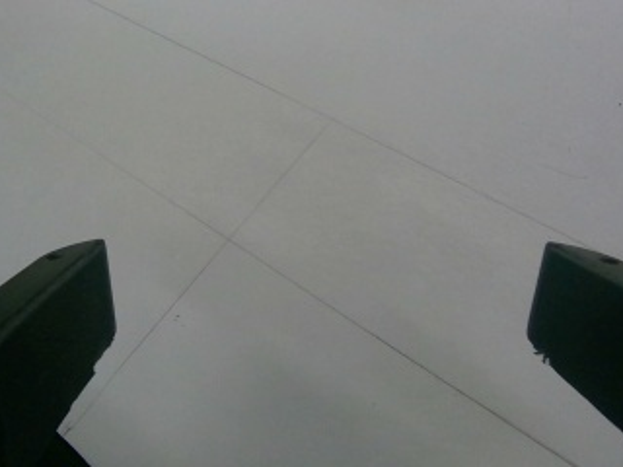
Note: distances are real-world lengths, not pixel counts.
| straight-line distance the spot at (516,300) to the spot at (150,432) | 0.167 meters |
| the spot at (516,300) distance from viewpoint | 0.195 meters |
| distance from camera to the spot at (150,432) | 0.167 meters |
